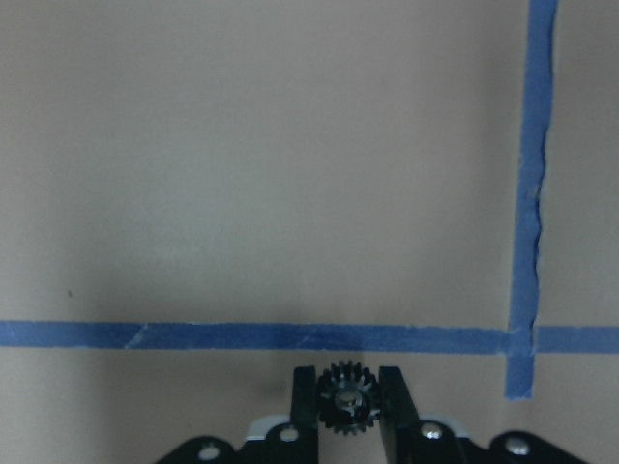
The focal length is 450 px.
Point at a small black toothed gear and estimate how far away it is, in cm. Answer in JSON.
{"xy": [346, 389], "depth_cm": 14.4}
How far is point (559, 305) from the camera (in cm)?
18.2
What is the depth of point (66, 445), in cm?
19.4
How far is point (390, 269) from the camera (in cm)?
18.3
